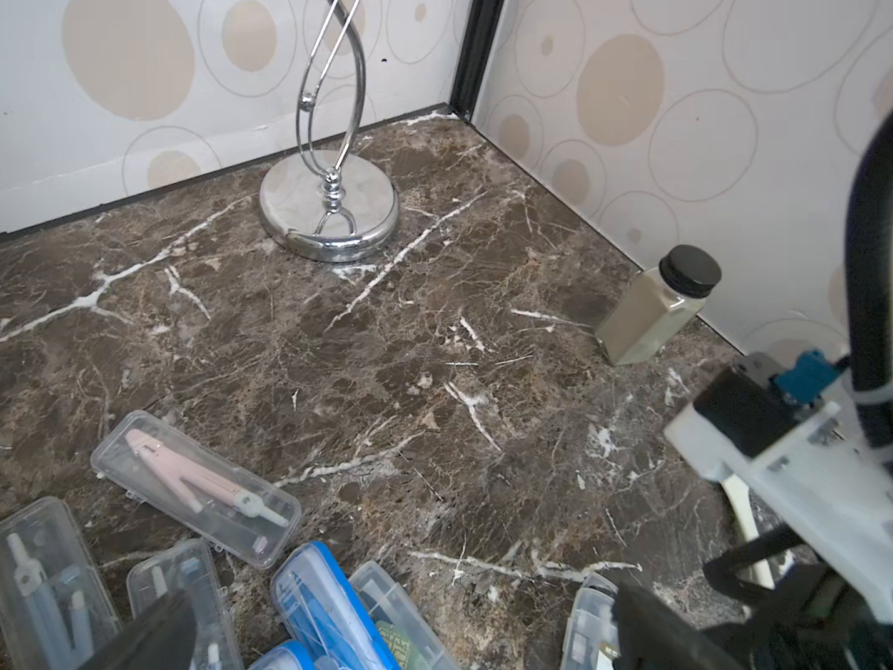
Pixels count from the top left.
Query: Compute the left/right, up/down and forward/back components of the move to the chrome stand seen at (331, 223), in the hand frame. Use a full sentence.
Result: Expressed in the hand's own frame, the displacement to the chrome stand seen at (331, 223) is 7.0 cm to the left, 2.7 cm up and 36.6 cm forward.
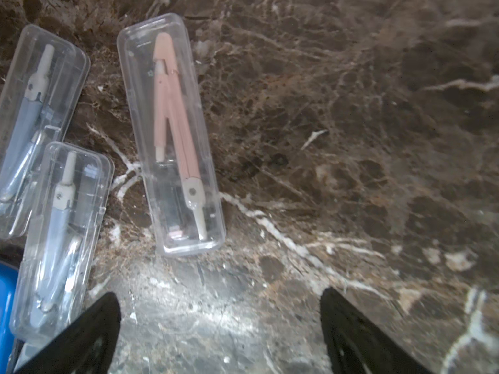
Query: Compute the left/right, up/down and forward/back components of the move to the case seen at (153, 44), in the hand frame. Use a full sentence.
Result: Expressed in the hand's own frame, the displacement to the case seen at (153, 44) is 4.2 cm to the left, 9.7 cm up and 9.5 cm forward.
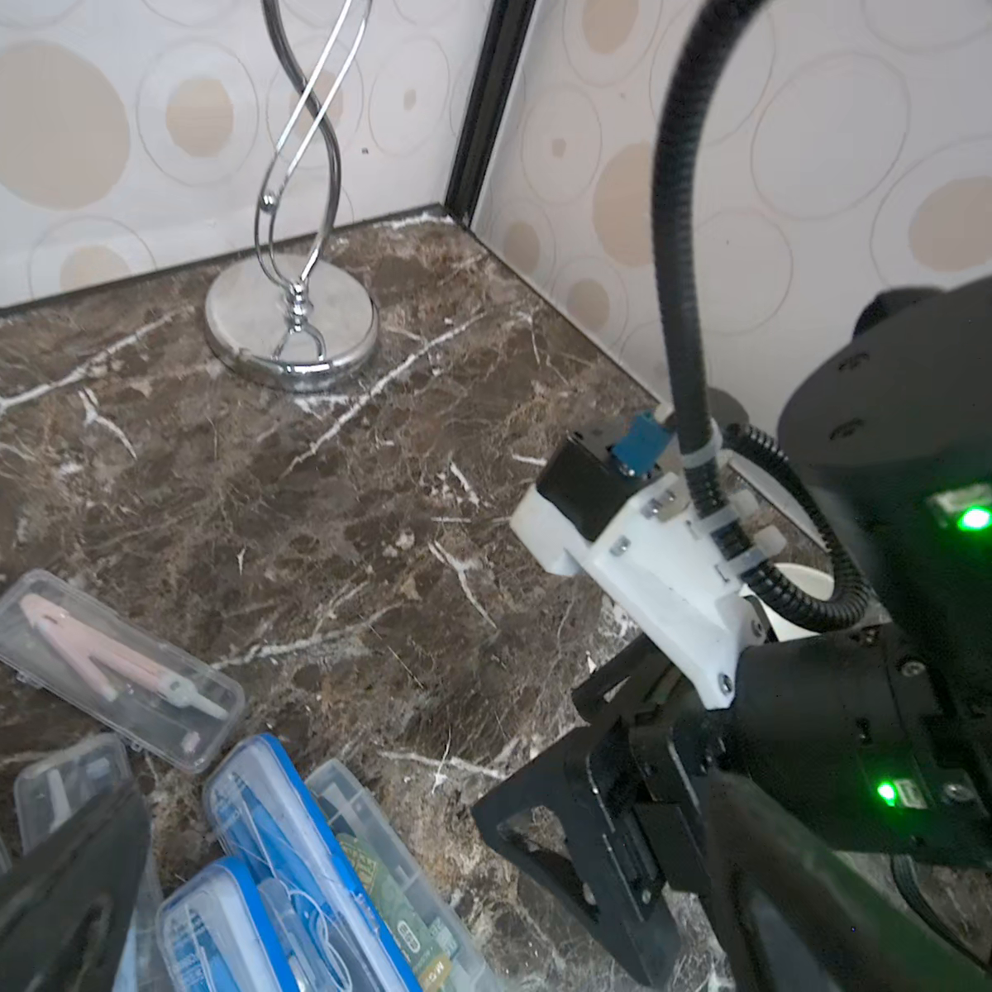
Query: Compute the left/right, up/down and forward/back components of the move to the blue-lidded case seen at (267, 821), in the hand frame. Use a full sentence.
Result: Expressed in the hand's own frame, the displacement to the blue-lidded case seen at (267, 821) is 6.9 cm to the left, 14.6 cm down and 9.8 cm forward.
